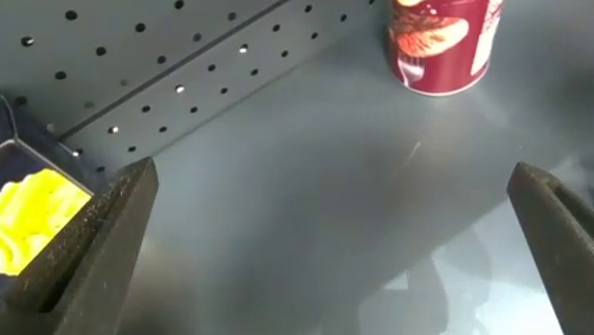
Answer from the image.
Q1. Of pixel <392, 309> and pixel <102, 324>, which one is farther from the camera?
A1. pixel <392, 309>

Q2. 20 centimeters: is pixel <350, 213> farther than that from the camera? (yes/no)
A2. Yes.

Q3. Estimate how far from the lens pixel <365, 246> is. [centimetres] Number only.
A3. 24.2

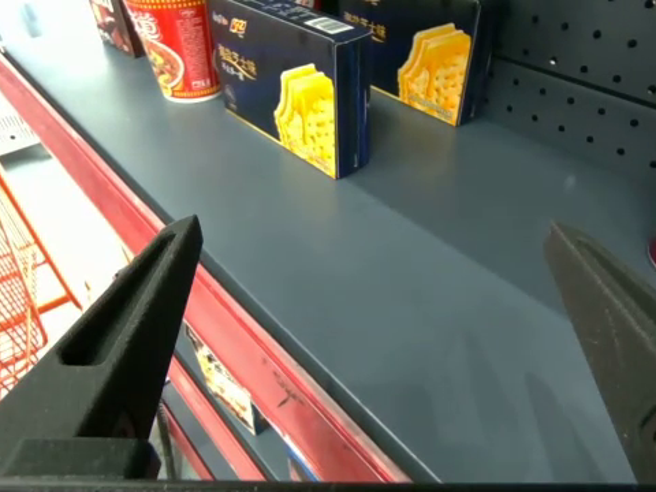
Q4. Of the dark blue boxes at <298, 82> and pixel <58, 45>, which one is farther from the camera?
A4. pixel <58, 45>

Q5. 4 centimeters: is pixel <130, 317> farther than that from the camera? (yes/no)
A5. Yes.

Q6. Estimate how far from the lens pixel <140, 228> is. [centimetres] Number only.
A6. 34.2

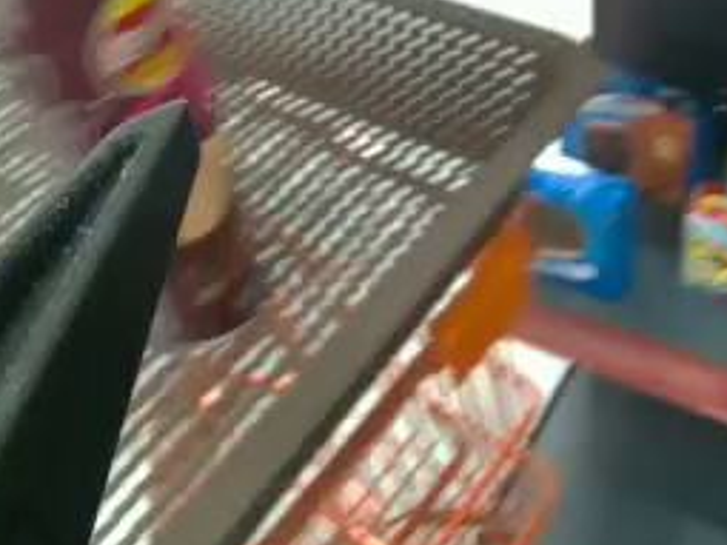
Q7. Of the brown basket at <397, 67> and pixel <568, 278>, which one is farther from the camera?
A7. pixel <568, 278>

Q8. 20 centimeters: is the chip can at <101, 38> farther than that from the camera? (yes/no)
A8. Yes.

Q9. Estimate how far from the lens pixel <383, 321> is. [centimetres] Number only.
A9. 37.4

